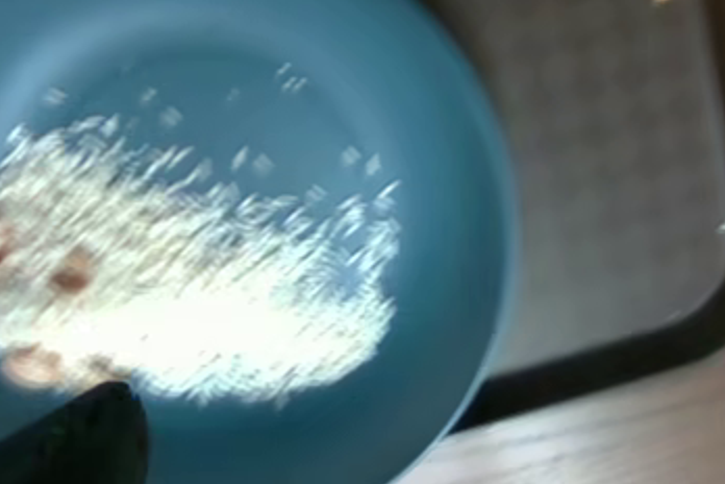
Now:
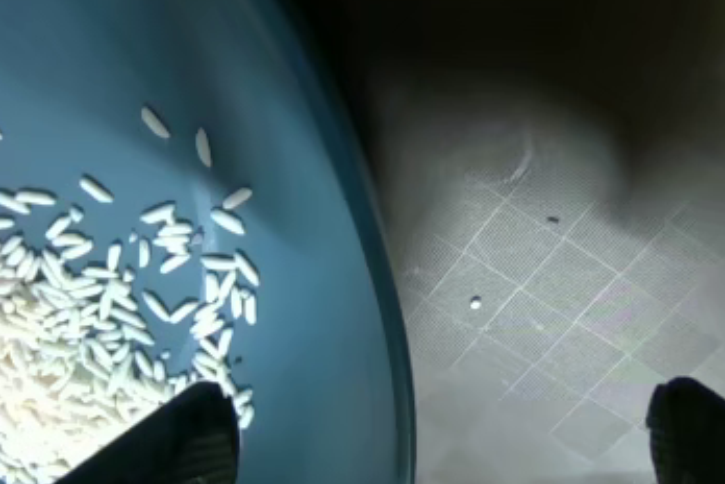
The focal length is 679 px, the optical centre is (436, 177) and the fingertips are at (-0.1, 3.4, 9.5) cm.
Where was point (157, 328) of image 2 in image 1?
[338, 270]
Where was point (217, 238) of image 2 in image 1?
[380, 208]
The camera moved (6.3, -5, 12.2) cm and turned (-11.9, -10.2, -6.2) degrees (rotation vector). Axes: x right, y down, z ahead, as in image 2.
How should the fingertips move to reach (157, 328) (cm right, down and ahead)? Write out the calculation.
Match in image 1: (338, 270)
Lens distortion: small
Corrected for the turn = (338, 270) rotated by (11.9, 10.2, 6.2) degrees = (458, 124)
Disparity in x = 458 − 157 = 301 px
Pixels from centre = 458 − 436 = 22 px
Depth = (focal length × move right − pixels from centre × move ahead) ÷ disparity = (679 × 6.3 − 22 × 12.2) ÷ 301 = (4277.7 − 268.4) ÷ 301 = 4009.3 ÷ 301 = 13.3 cm
Right of the camera = (x − centre x) × depth ÷ focal length = (157 − 436) × 13.3 ÷ 679 = -5.5 cm
Down from the camera = (y − centre y) × depth ÷ focal length = (328 − 177) × 13.3 ÷ 679 = 3.0 cm
From the fingertips = (right, down, depth) − fingertips = (-5.5, 3.0, 13.3) − (-0.1, 3.4, 9.5) = (-5.4, -0.4, 3.8) cm
Would closing now pinch that exact spot? no
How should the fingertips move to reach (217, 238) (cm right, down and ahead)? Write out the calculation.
Match in image 1: (380, 208)
Lens distortion: small
Corrected for the turn = (380, 208) rotated by (11.9, 10.2, 6.2) degrees = (506, 66)
Disparity in x = 506 − 217 = 289 px
Pixels from centre = 506 − 436 = 70 px
Depth = (focal length × move right − pixels from centre × move ahead) ÷ disparity = (679 × 6.3 − 70 × 12.2) ÷ 289 = (4277.7 − 854) ÷ 289 = 3423.7 ÷ 289 = 11.8 cm
Right of the camera = (x − centre x) × depth ÷ focal length = (217 − 436) × 11.8 ÷ 679 = -3.8 cm
Down from the camera = (y − centre y) × depth ÷ focal length = (238 − 177) × 11.8 ÷ 679 = 1.1 cm
From the fingertips = (right, down, depth) − fingertips = (-3.8, 1.1, 11.8) − (-0.1, 3.4, 9.5) = (-3.7, -2.3, 2.3) cm
Would closing now pinch that exact spot? no
